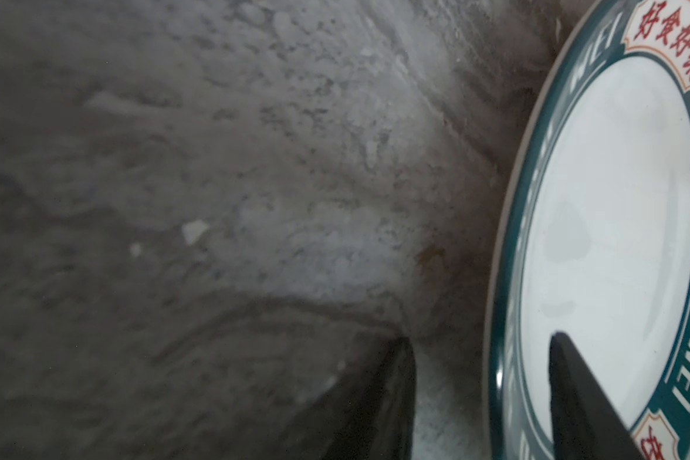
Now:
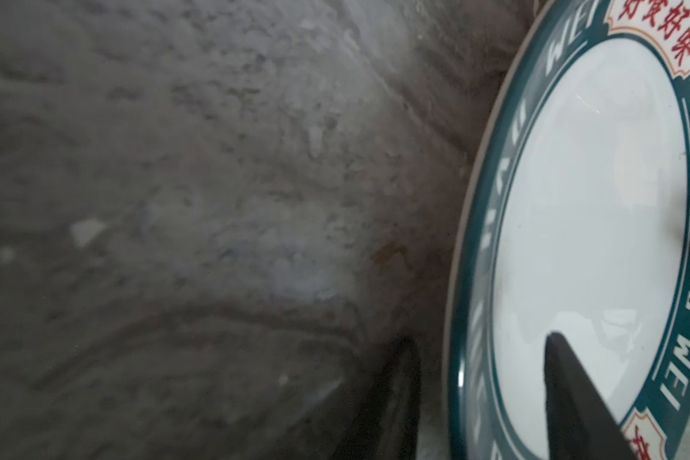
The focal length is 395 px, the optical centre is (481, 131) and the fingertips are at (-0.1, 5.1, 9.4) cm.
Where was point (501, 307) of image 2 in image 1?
[528, 306]
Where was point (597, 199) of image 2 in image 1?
[613, 207]
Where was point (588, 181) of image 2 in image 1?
[605, 190]
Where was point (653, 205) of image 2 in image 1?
[665, 212]
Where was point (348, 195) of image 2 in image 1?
[396, 201]
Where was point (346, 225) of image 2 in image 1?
[395, 228]
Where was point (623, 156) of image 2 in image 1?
[638, 167]
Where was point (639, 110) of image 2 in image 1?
[652, 121]
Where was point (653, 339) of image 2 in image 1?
[665, 342]
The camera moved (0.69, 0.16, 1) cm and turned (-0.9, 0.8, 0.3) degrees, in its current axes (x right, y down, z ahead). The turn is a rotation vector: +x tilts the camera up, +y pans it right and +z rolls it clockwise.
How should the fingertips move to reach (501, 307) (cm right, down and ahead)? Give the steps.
Same point in image 1: (528, 306)
Lens distortion: small
Without the rotation = (528, 306) rotated by (0.9, -0.8, -0.3) degrees = (523, 298)
Disparity in x = 523 - 501 = 22 px
Pixels from centre = 523 - 481 = 42 px
Depth = (focal length * move right - pixels from centre * move ahead) / disparity = (395 * 0.69 - 42 * 1) / 22 = (272.55 - 42) / 22 = 230.55 / 22 = 10.5 cm
Right of the camera: about 0.5 cm
Down from the camera: about 4.4 cm
Offset = (right, down, depth) - fingertips = (0.5, 4.4, 10.5) - (-0.1, 5.1, 9.4) = (0.6, -0.7, 1.1) cm
Between the fingers? maybe
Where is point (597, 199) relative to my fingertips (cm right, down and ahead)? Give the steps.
Same point in image 1: (613, 207)
Lens distortion: small
Without the rotation = (613, 207) rotated by (0.9, -0.8, -0.3) degrees = (607, 200)
Disparity in x = 607 - 597 = 10 px
Pixels from centre = 607 - 481 = 126 px
Depth = (focal length * move right - pixels from centre * move ahead) / disparity = (395 * 0.69 - 126 * 1) / 10 = (272.55 - 126) / 10 = 146.55 / 10 = 14.7 cm
Right of the camera: about 4.3 cm
Down from the camera: about 2.3 cm
Offset = (right, down, depth) - fingertips = (4.3, 2.3, 14.7) - (-0.1, 5.1, 9.4) = (4.4, -2.8, 5.3) cm
Between the fingers? no
